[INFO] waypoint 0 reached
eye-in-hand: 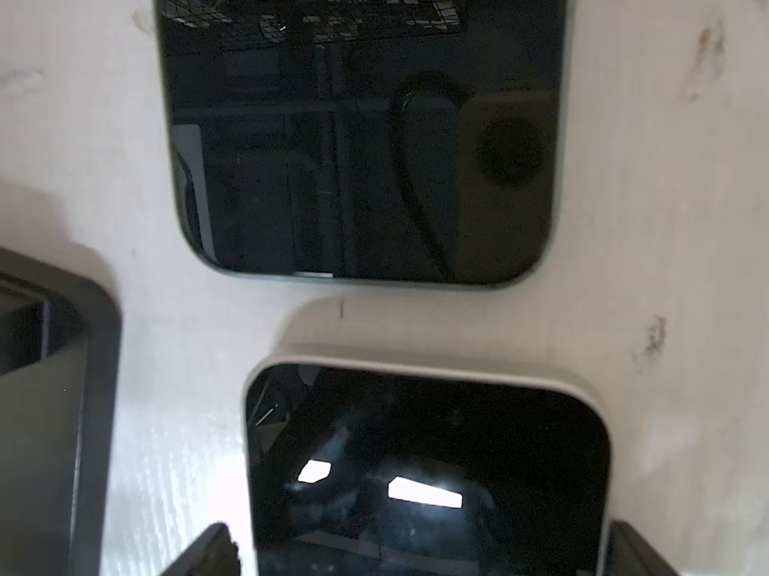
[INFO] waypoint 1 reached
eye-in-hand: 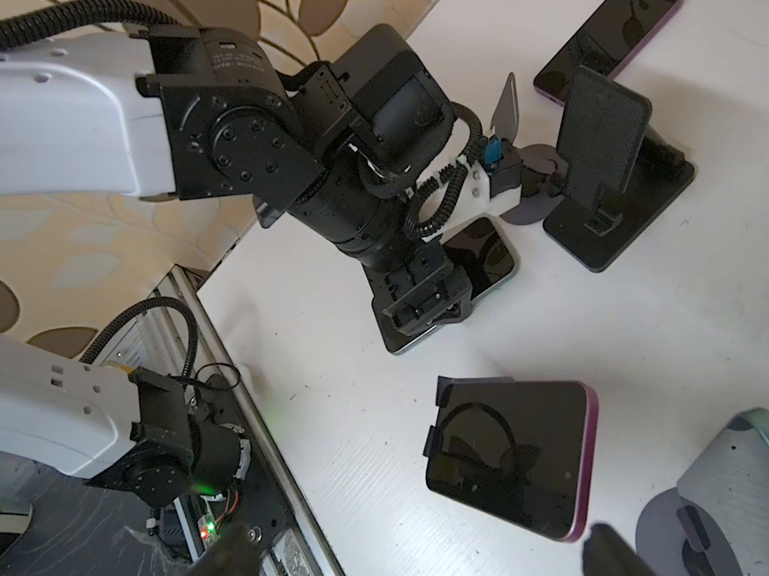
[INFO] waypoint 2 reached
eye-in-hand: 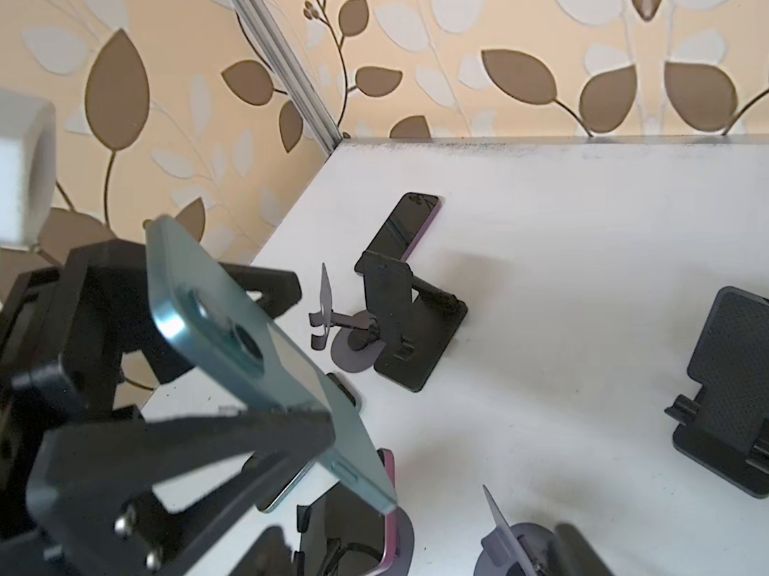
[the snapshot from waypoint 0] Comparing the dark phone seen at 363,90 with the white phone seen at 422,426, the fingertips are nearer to the white phone.
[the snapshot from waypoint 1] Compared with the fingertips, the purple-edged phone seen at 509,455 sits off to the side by 2.0 inches to the right.
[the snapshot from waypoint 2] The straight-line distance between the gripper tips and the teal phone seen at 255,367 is 3.1 inches.
